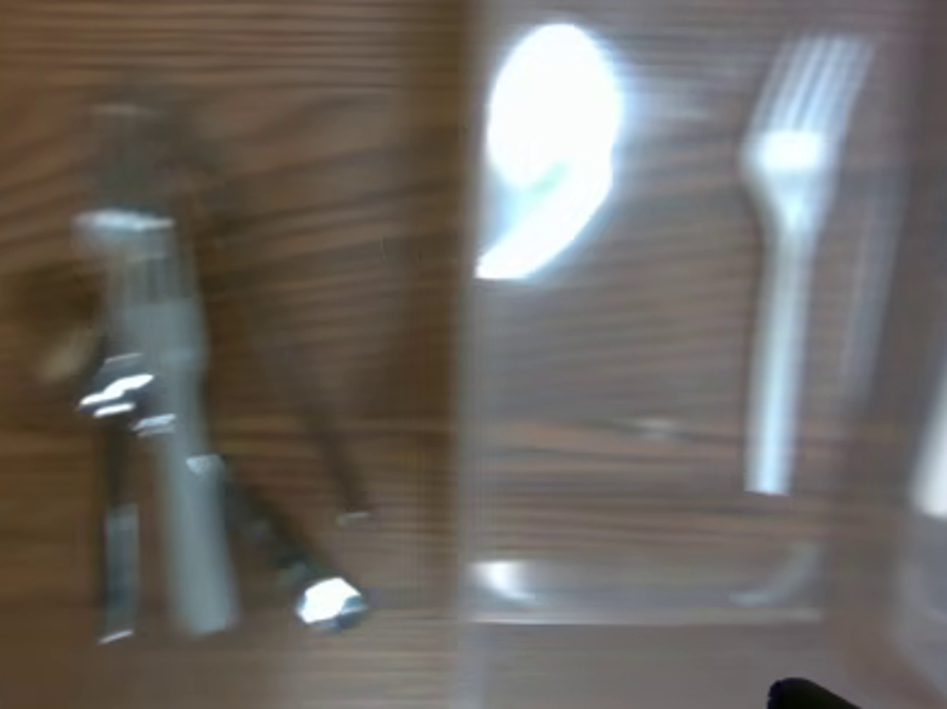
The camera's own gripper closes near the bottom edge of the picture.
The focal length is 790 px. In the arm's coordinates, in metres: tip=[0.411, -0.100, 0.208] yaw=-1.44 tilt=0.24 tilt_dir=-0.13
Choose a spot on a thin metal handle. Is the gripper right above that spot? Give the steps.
Thin metal handle: at (785, 289)
Where the gripper would land: (345, 387)
Offset right in the picture ~ 0.172 m
Offset up in the picture ~ 0.040 m
Picture right, in the arm's axes = (cos(yaw), sin(yaw)) = (cos(-1.44), sin(-1.44)) = (0.130, -0.991)
Picture up, in the arm's axes = (-sin(yaw), cos(yaw)) = (0.991, 0.130)
Move = offset right * picture right + offset up * picture up = 0.172 * (0.130, -0.991) + 0.040 * (0.991, 0.130) = (0.062, -0.165) m
New position = tip + move = (0.411, -0.100) + (0.062, -0.165) = (0.473, -0.265) m
Distance to move = sqrt(0.062**2 + (-0.165)**2) = 0.176 m
Lined up (within 0.02 m)? 0.176 >= 0.02, so no
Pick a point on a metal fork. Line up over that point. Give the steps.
Metal fork: at (798, 134)
Where the gripper would land: (345, 387)
Offset right in the picture ~ 0.169 m
Offset up in the picture ~ 0.098 m
Picture right, in the arm's axes = (cos(yaw), sin(yaw)) = (cos(-1.44), sin(-1.44)) = (0.130, -0.991)
Picture up, in the arm's axes = (-sin(yaw), cos(yaw)) = (0.991, 0.130)
Move = offset right * picture right + offset up * picture up = 0.169 * (0.130, -0.991) + 0.098 * (0.991, 0.130) = (0.119, -0.155) m
New position = tip + move = (0.411, -0.100) + (0.119, -0.155) = (0.530, -0.255) m
Distance to move = sqrt(0.119**2 + (-0.155)**2) = 0.195 m
Lined up to begin with (within 0.02 m)? 0.195 >= 0.02, so no
